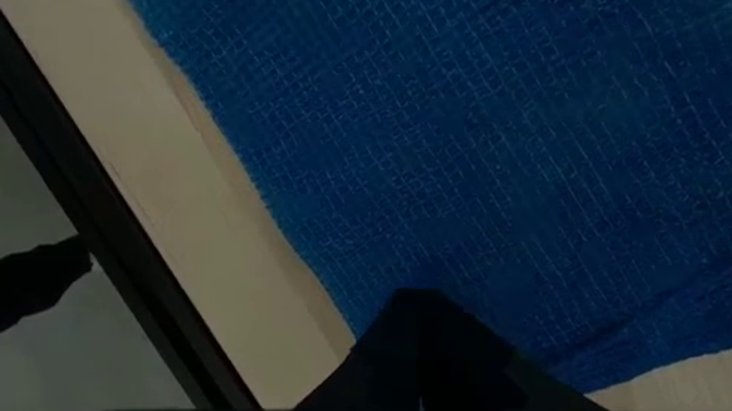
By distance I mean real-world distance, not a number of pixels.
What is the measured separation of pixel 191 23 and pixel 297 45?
0.086 ft

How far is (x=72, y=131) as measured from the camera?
128 mm

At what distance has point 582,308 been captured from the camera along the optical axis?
0.335 ft

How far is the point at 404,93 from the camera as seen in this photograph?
0.101m

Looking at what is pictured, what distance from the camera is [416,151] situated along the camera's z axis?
10.4 centimetres

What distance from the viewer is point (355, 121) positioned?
106 mm

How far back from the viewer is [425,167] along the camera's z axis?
0.104 m

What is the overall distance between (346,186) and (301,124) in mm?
17

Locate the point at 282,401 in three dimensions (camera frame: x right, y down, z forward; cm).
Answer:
(-2.3, 5.4, 13.1)

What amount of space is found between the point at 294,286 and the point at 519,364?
2.59 inches

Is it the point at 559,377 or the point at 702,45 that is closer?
the point at 702,45

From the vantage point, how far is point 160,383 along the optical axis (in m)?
1.126

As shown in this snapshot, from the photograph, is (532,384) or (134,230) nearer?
(532,384)

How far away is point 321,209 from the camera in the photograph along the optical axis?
0.113 metres

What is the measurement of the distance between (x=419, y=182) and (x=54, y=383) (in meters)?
1.450

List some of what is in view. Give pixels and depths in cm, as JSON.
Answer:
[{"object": "small wrinkle", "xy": [620, 326], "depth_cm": 10.1}]

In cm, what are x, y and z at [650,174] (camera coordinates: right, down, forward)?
(5.5, -0.6, 9.2)
